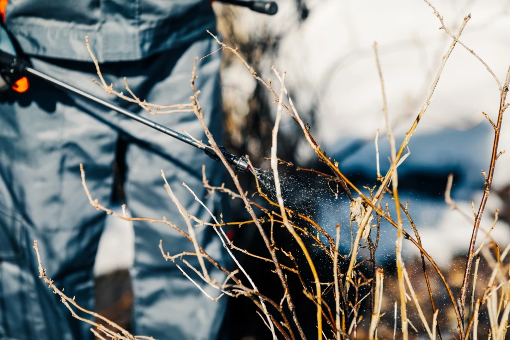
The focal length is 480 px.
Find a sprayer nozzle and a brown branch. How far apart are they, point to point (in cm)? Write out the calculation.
Sprayer nozzle: pixel (230, 158), depth ≈ 69.0 cm
Brown branch: pixel (243, 197), depth ≈ 53.8 cm
Offset across the image ≈ 5.2 cm
Depth offset = 69.0 - 53.8 = 15.2 cm
Straight-line distance = √(offset across the image² + depth offset²) = √(5.2² + 15.2²) = 16.1 cm
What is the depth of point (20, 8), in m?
0.877
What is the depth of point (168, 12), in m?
0.926
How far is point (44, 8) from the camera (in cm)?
88.2
